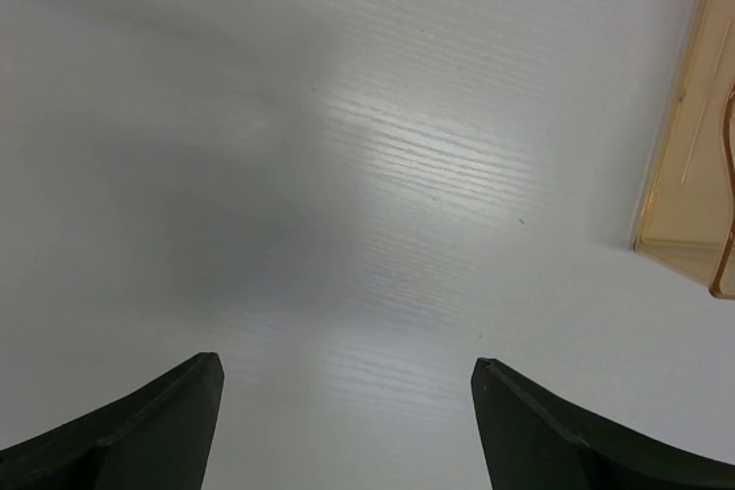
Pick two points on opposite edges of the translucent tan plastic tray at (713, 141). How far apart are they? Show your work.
Physical size ≈ 13.6 cm
Opposite edges: (700, 0), (700, 284)
Apparent size = 284 − 0 = 284 px
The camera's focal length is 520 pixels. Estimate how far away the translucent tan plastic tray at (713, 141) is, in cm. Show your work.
Distance from the camera = focal length × physical size / apparent size = 520 × 13.6 / 284 = 24.9 cm
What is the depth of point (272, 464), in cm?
29.8
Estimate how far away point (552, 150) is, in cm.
25.5
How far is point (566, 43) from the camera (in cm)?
23.9
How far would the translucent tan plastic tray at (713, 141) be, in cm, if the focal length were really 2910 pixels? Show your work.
Distance from the camera = focal length × physical size / apparent size = 2910 × 13.6 / 284 = 139.4 cm
